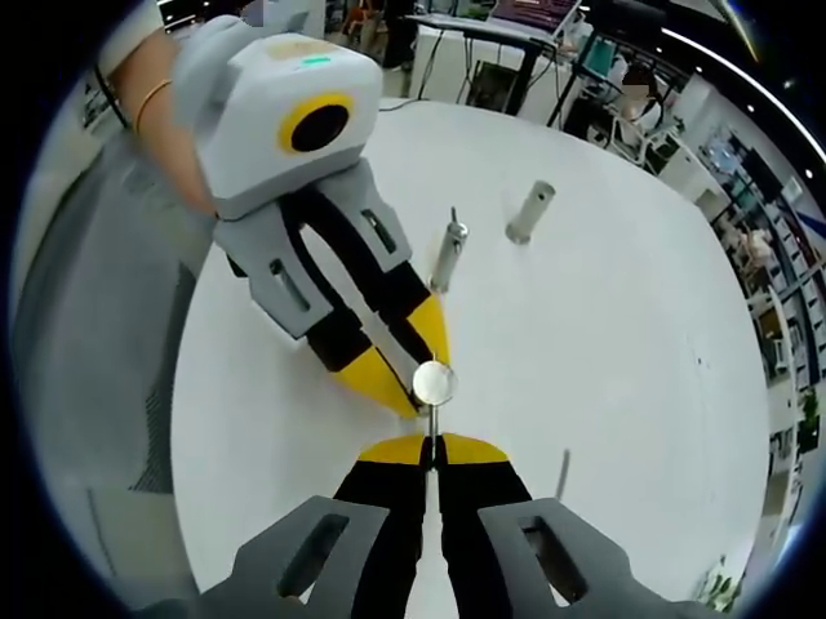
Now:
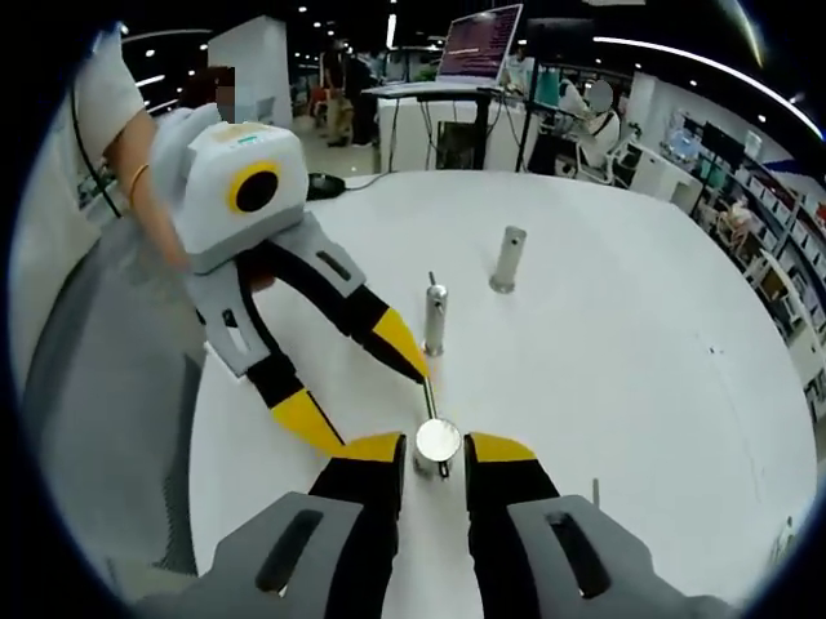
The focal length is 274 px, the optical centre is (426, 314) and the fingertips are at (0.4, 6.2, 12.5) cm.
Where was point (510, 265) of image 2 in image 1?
[531, 218]
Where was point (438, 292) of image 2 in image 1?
[459, 230]
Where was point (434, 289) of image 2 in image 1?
[455, 226]
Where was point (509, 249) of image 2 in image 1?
[534, 202]
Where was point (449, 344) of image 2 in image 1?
[456, 283]
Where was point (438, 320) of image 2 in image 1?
[451, 258]
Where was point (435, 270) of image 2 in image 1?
[457, 206]
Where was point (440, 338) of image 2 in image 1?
[449, 276]
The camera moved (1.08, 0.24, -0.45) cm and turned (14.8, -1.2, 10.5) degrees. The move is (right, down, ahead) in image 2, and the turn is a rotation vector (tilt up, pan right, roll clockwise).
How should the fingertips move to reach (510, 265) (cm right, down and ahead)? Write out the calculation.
In image 1: (531, 218)
Lens distortion: too large to triangulate
Estimated depth ≈ 23.7 cm
Right of the camera ≈ 7.6 cm
Down from the camera ≈ -4.5 cm
From the fingertips = (right, down, depth) − fingertips = (7.6, -4.5, 23.7) − (0.4, 6.2, 12.5) = (7.2, -10.7, 11.2) cm
Between the fingers? no
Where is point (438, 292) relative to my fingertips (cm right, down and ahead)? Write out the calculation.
In image 1: (459, 230)
Lens distortion: too large to triangulate
Estimated depth ≈ 16.8 cm
Right of the camera = (x − centre x) × depth / focal length = (438 − 426) × 16.8 / 274 = 0.7 cm
Down from the camera = (y − centre y) × depth / focal length = (292 − 314) × 16.8 / 274 = -1.3 cm
From the fingertips = (right, down, depth) − fingertips = (0.7, -1.3, 16.8) − (0.4, 6.2, 12.5) = (0.3, -7.5, 4.3) cm
Between the fingers? no
